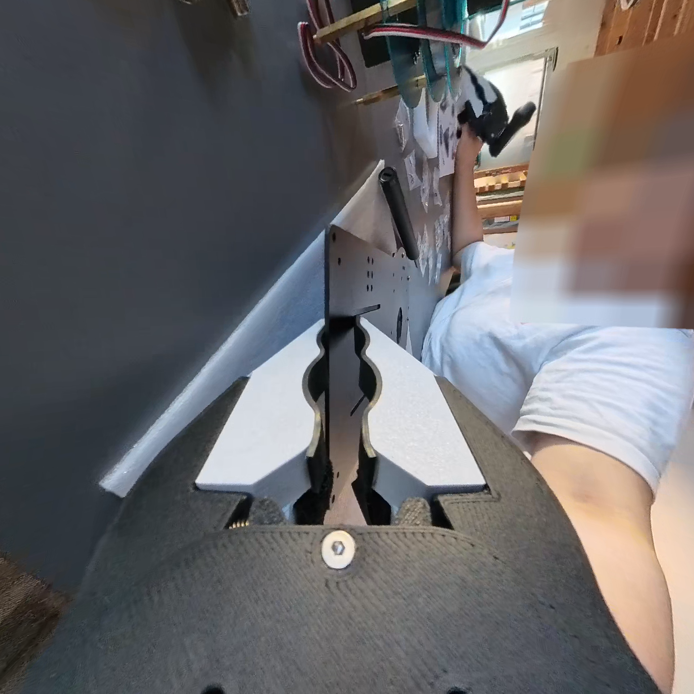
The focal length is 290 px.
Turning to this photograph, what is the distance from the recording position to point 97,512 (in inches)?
3.50

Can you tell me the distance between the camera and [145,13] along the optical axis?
0.092m

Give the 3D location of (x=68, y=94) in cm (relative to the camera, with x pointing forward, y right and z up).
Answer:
(7.7, -7.4, 6.7)

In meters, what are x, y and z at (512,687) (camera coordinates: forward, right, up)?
(0.037, 0.021, -0.044)

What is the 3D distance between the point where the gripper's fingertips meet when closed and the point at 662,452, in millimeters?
334

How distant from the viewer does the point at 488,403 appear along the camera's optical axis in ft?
1.605

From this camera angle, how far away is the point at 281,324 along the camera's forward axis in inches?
6.26

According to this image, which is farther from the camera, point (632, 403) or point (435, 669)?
point (632, 403)

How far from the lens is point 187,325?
0.369 ft

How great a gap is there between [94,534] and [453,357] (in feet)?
1.653

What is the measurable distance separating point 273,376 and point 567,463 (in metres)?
0.311

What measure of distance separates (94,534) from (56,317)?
6.6 centimetres

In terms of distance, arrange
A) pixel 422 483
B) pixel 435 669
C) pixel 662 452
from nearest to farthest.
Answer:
pixel 435 669 < pixel 422 483 < pixel 662 452

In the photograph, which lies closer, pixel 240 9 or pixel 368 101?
pixel 240 9

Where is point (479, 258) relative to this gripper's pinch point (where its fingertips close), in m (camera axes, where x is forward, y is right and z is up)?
(0.508, 0.302, 0.186)

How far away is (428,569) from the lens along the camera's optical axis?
48 mm

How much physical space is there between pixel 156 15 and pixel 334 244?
0.091 metres

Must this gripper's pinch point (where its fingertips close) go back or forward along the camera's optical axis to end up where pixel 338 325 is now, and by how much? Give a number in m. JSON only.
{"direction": "back", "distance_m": 0.020}

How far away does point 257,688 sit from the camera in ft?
0.122

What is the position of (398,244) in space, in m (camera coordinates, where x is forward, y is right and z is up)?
(0.356, 0.063, 0.125)

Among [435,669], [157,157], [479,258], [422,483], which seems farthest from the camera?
[479,258]

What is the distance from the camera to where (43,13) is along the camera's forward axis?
0.236 ft

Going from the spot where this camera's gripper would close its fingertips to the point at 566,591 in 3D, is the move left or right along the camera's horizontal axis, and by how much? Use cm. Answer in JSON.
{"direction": "right", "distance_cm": 3.7}

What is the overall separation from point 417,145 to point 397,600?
1.618 feet

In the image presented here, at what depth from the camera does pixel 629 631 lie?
185 millimetres

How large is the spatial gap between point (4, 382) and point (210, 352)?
0.191ft

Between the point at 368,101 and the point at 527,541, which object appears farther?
the point at 368,101
